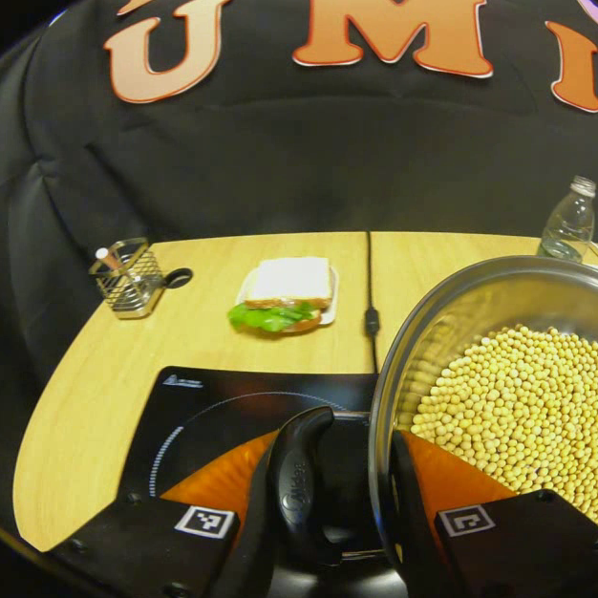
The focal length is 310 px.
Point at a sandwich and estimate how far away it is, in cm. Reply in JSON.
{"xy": [288, 289], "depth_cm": 38.1}
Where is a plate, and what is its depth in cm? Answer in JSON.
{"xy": [330, 311], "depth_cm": 39.4}
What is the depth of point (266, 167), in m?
0.501
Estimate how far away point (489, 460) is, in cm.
14.6
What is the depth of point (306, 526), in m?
0.074
